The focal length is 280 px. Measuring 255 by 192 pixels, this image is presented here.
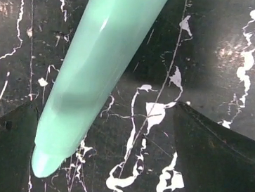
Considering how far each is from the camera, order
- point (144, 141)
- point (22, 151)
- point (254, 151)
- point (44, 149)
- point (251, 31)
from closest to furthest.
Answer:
point (254, 151) → point (22, 151) → point (251, 31) → point (44, 149) → point (144, 141)

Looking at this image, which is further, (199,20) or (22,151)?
(199,20)

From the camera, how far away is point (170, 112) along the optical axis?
185 millimetres

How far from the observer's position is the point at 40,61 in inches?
7.12

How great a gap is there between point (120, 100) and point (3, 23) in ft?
0.30

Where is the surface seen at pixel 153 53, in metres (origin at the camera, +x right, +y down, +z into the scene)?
(0.015, -0.026, 0.166)

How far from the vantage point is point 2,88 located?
0.20 m

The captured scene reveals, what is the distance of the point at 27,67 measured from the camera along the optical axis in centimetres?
18.5

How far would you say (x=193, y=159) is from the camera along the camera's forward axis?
11.7 centimetres

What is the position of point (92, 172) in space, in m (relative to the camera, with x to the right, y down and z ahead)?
(-0.029, 0.061, 0.227)

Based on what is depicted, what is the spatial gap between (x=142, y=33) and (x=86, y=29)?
0.03m

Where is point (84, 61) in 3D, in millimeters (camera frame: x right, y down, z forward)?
(-22, -18, 138)

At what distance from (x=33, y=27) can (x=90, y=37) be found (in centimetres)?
5.8

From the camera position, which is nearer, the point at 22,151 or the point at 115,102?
the point at 22,151

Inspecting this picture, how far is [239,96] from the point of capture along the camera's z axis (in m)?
0.17

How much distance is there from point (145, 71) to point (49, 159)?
0.09 meters

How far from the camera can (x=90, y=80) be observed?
0.469 ft

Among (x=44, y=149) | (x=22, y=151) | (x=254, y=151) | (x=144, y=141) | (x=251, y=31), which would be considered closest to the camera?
(x=254, y=151)

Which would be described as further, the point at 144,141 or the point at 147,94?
the point at 144,141

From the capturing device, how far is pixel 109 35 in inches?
5.09

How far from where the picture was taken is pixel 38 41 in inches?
6.83
